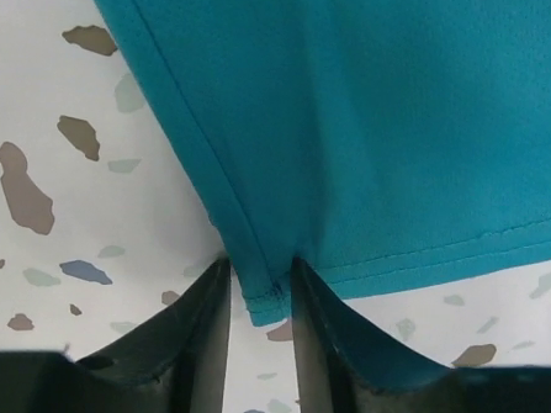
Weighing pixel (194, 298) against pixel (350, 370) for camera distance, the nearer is pixel (350, 370).
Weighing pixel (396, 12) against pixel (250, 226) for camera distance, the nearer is pixel (396, 12).
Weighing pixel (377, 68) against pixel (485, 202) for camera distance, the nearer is pixel (377, 68).
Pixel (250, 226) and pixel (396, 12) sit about 6.5 cm from each other.
